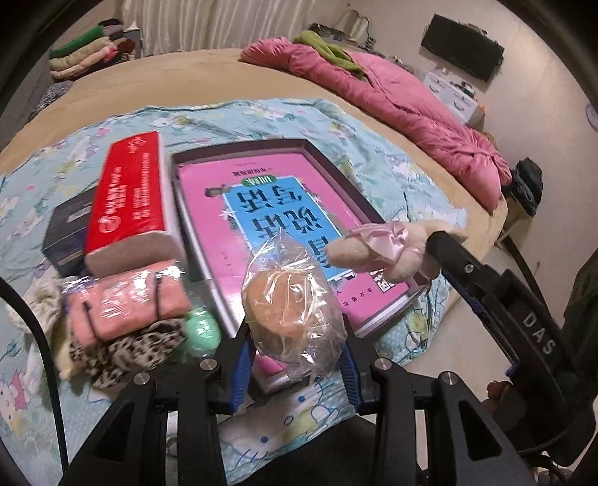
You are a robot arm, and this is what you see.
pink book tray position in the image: <325, 170>
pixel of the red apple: not found
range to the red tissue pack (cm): 14
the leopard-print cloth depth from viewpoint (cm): 11
